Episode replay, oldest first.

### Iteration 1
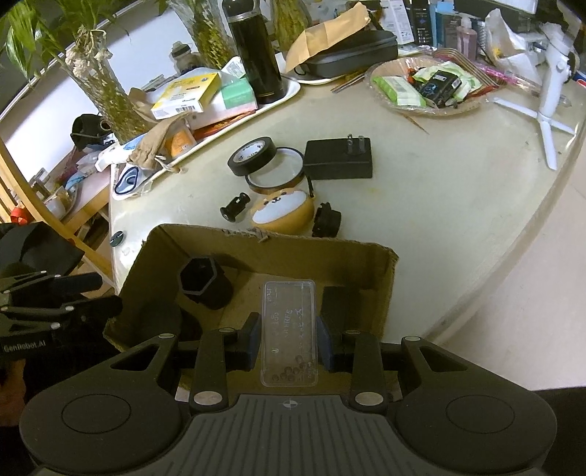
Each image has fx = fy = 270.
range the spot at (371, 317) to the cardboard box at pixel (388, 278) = 5.3 centimeters.
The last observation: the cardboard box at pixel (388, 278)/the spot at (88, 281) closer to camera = The cardboard box at pixel (388, 278).

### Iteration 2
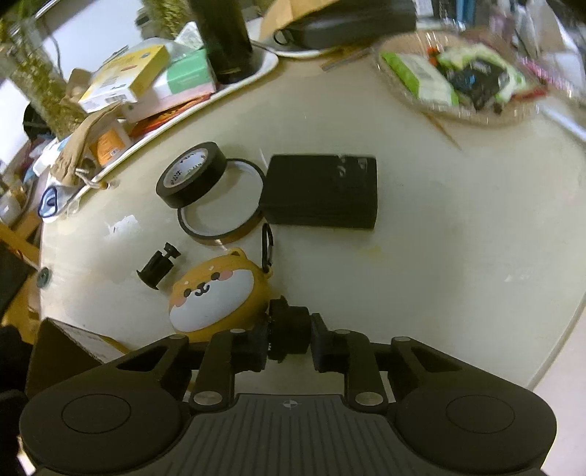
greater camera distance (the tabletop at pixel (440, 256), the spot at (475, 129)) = The spot at (475, 129).
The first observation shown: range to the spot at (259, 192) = 35.5 centimeters.
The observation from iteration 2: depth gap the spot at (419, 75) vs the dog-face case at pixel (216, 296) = 7.2 centimeters.

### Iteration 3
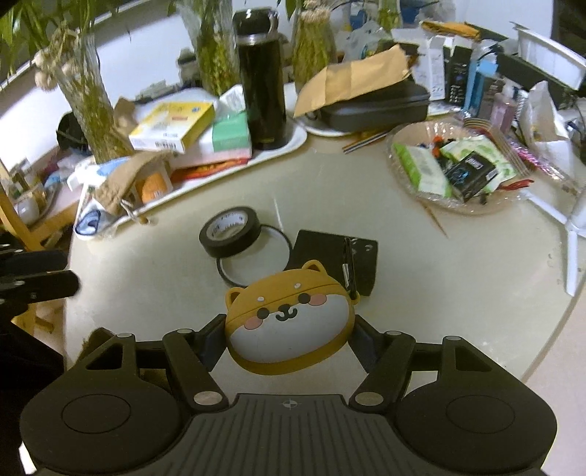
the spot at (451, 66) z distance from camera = 42.8 centimeters.
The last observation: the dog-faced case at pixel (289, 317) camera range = 11.0 centimeters.
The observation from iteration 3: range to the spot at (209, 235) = 31.0 centimeters.
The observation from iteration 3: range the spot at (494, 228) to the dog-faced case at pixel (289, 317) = 35.0 centimeters.
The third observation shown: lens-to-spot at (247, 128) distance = 39.3 centimeters.
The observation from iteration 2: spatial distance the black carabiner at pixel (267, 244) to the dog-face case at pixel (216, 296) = 6.4 centimeters.
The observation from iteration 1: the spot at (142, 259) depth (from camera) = 25.2 centimeters.
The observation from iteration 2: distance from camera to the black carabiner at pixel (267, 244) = 20.5 centimeters.
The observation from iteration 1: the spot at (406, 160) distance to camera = 33.0 centimeters.
